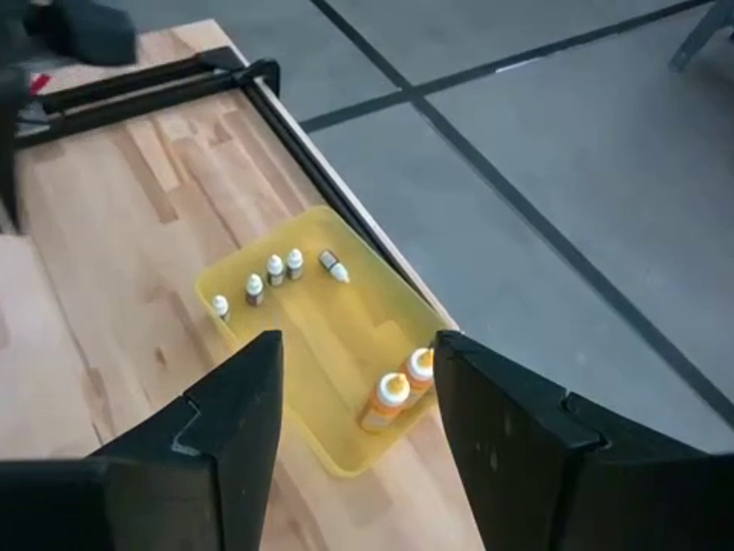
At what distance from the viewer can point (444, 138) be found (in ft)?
6.968

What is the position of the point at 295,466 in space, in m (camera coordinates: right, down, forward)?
(-0.071, 0.187, 0.487)

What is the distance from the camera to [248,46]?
2236 millimetres

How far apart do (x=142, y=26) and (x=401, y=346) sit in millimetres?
2294

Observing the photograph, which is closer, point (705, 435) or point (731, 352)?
point (705, 435)

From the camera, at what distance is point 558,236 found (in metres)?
1.935

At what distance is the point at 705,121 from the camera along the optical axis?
8.291 feet

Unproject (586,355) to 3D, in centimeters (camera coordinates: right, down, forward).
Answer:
(69.7, 25.6, 166.2)

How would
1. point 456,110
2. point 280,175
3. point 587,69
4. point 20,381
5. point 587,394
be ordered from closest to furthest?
point 20,381 < point 280,175 < point 587,394 < point 456,110 < point 587,69

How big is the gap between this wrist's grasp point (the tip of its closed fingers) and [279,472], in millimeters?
419

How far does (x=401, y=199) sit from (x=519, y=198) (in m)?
0.482

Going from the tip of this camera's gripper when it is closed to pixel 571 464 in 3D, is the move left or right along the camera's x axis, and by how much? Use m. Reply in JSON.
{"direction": "right", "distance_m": 0.026}

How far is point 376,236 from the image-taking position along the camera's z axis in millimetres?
643

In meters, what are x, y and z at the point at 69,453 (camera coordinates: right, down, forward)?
(-0.284, 0.170, 0.449)

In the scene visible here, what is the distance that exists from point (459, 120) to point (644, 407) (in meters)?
1.319

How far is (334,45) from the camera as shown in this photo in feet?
7.716

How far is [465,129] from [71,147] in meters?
1.807

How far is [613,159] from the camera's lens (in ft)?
7.377

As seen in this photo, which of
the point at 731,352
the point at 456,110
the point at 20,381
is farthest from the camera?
the point at 456,110

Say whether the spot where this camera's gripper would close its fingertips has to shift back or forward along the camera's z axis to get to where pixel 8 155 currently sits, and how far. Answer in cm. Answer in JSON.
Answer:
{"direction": "forward", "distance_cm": 12.8}

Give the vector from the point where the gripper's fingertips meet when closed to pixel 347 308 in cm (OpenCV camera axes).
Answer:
(-2.4, 2.1, 48.4)

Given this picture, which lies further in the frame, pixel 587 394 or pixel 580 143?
pixel 580 143

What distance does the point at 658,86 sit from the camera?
2625mm

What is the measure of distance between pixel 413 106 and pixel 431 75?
0.262m

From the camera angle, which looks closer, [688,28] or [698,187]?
[698,187]

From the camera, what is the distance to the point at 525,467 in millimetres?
78

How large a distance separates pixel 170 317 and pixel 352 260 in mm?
224
